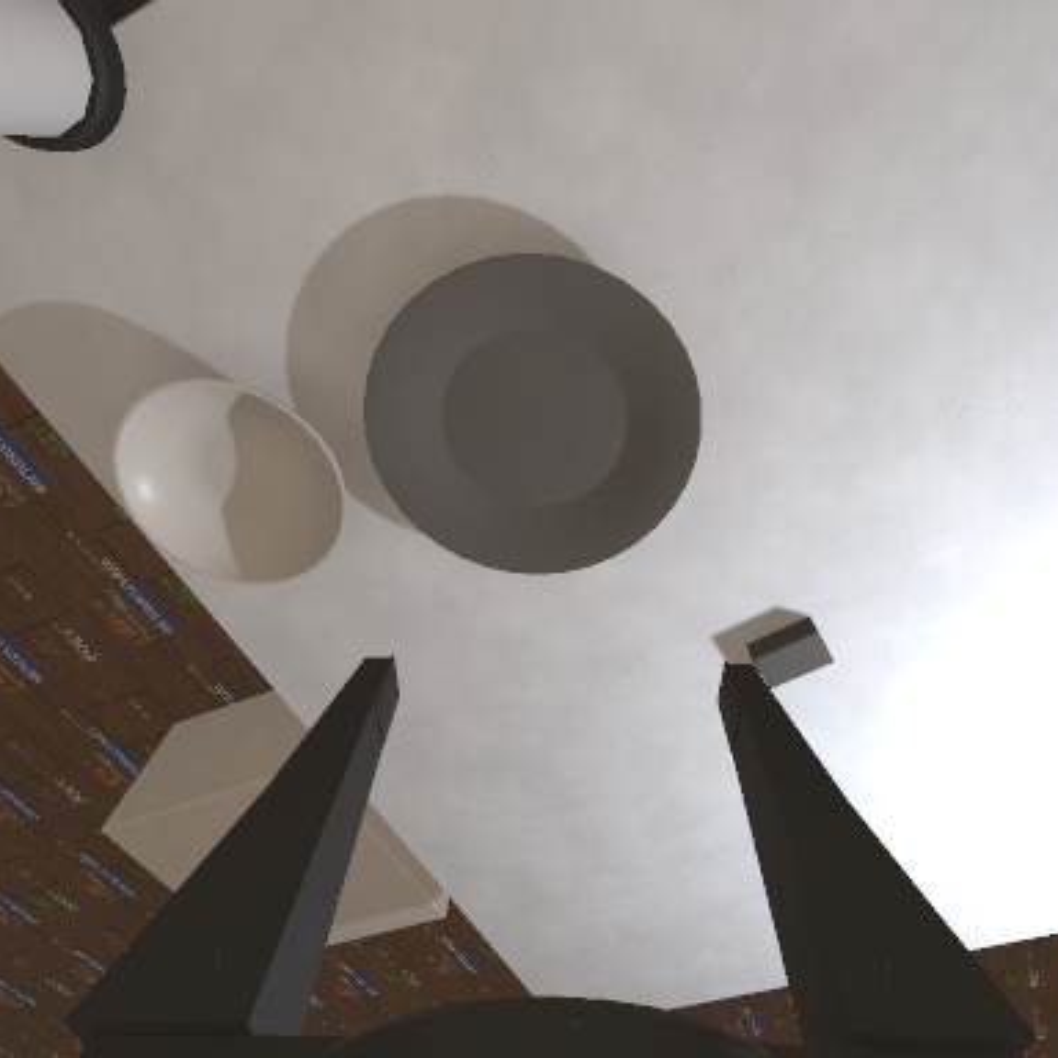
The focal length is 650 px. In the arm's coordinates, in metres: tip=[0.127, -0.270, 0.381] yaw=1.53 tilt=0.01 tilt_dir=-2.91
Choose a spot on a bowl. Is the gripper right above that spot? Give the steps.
Bowl: pixel (230, 483)
Spot straight below the gripper: (567, 356)
Offset right in the picture ≈ -0.247 m
Offset up in the picture ≈ -0.098 m
Picture right, in the arm's axes = (cos(yaw), sin(yaw)) = (cos(1.53), sin(1.53)) = (0.041, 0.999)
Picture up, in the arm's axes = (-sin(yaw), cos(yaw)) = (-0.999, 0.041)
Move = offset right × picture right + offset up × picture up = -0.247 × (0.041, 0.999) + (-0.098) × (-0.999, 0.041) = (0.088, -0.251) m
Goal = tip + move = (0.127, -0.270) + (0.088, -0.251) = (0.215, -0.521) m
Length of the move = √(0.088² + (-0.251)²) = 0.266 m
Lined up (within 0.02 m)? 0.266 ≥ 0.02, so no
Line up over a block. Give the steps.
Block: pixel (789, 654)
Spot straight below the gripper: (567, 356)
Offset right in the picture ≈ 0.186 m
Offset up in the picture ≈ -0.236 m
Picture right, in the arm's axes = (cos(yaw), sin(yaw)) = (cos(1.53), sin(1.53)) = (0.041, 0.999)
Picture up, in the arm's axes = (-sin(yaw), cos(yaw)) = (-0.999, 0.041)
Move = offset right × picture right + offset up × picture up = 0.186 × (0.041, 0.999) + (-0.236) × (-0.999, 0.041) = (0.243, 0.176) m
Goal = tip + move = (0.127, -0.270) + (0.243, 0.176) = (0.370, -0.094) m
Length of the move = √(0.243² + 0.176²) = 0.300 m
Lined up already (within 0.02 m)? 0.300 ≥ 0.02, so no
